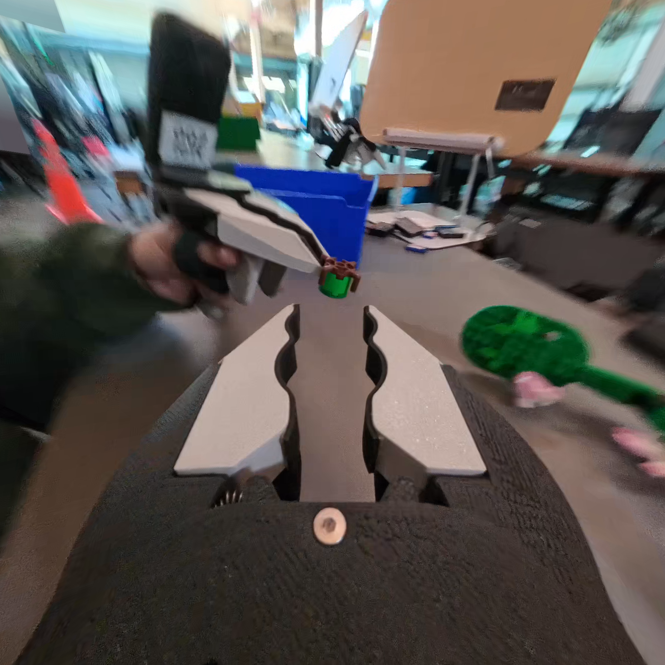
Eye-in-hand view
[request] How far does the camera sit from the point at (31, 553)? [cm]
[reply] 14.7 centimetres
[request] How far does the camera sit from the point at (553, 212)? [cm]
[reply] 192.9 centimetres
[request] How far does the camera sit from the point at (31, 493)? [cm]
[reply] 16.9 centimetres
[request] How far does the camera sit from the point at (25, 572)? [cm]
[reply] 14.1 centimetres
[request] How far does the camera sit from the point at (196, 521)? [cm]
[reply] 5.1 centimetres
[request] How far does the camera sit from the point at (530, 250)? [cm]
[reply] 52.5 centimetres
[request] Guess how far the point at (189, 250) is from the lens. [cm]
[reply] 18.7 centimetres
[request] What's the 3D distance the point at (31, 493) to the point at (530, 250)? [cm]
[reply] 70.7 centimetres
